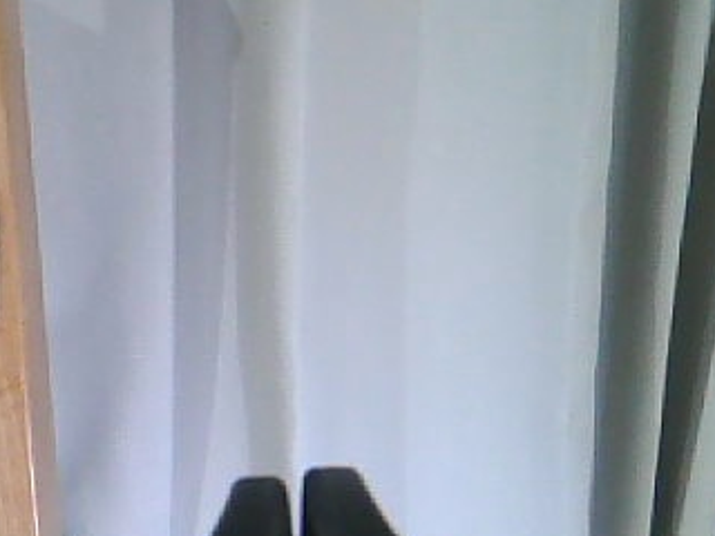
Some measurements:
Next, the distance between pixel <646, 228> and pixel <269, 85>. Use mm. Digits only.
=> 341
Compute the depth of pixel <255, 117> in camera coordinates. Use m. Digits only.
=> 0.732
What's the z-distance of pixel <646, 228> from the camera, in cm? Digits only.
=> 88.2
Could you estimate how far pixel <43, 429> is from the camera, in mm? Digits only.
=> 718
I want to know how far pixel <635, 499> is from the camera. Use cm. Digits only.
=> 96.3
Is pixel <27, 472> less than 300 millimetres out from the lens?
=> Nope.
